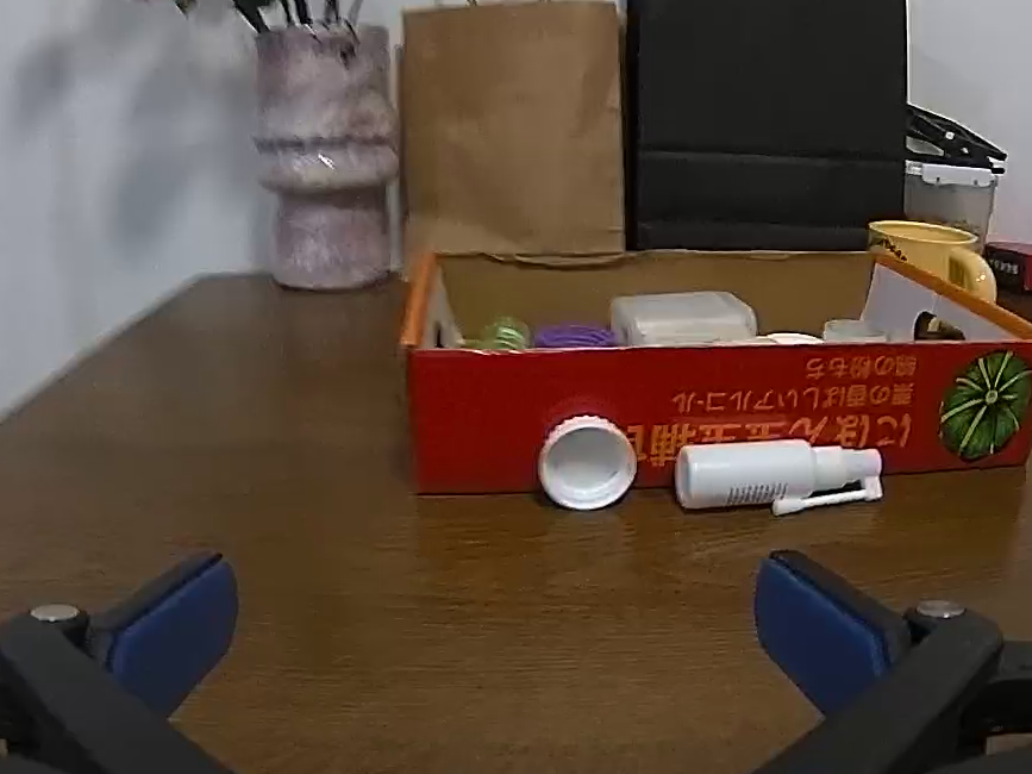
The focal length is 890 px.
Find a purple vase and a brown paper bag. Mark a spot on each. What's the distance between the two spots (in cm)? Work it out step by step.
Purple vase: pixel (327, 120), depth ~ 74.7 cm
Brown paper bag: pixel (506, 88), depth ~ 79.6 cm
Difference in the image plane ~ 16.1 cm
Depth difference = 79.6 - 74.7 = 4.9 cm
Total distance = sqrt(difference in the image plane**2 + depth difference**2) = sqrt(16.1**2 + 4.9**2) = 16.8 cm
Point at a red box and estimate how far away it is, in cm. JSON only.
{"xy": [1023, 266], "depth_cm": 78.3}
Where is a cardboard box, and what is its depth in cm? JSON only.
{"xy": [923, 400], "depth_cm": 39.9}
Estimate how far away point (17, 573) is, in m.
0.33
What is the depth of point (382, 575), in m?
0.34
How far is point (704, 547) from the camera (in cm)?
35.6
